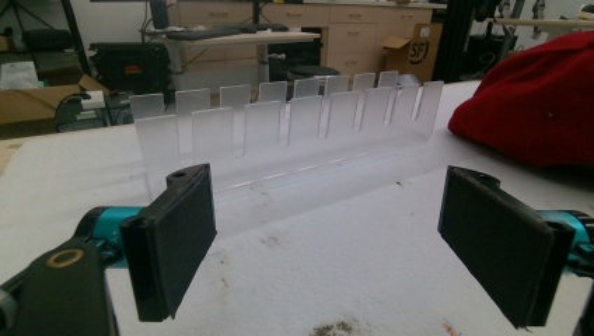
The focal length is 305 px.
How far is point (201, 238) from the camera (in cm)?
8.9
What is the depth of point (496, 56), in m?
3.403
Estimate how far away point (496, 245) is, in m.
0.076
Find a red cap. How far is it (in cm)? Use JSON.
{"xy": [540, 104], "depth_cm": 28.0}
